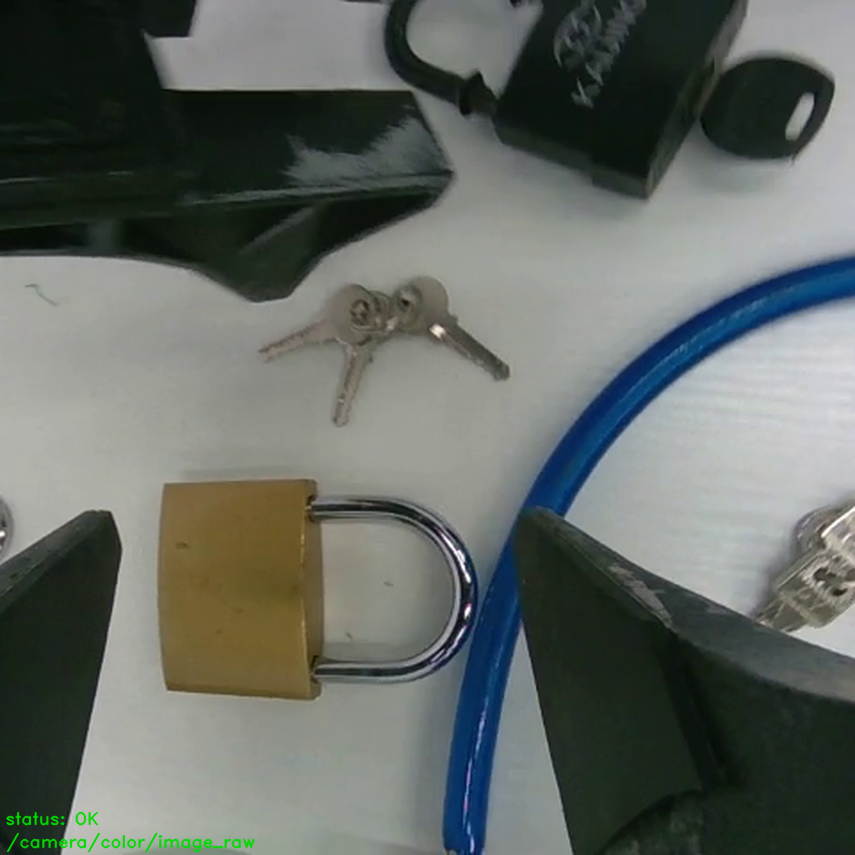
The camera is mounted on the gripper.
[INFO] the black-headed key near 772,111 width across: 27 millimeters
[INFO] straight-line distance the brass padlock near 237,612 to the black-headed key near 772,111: 200 millimeters
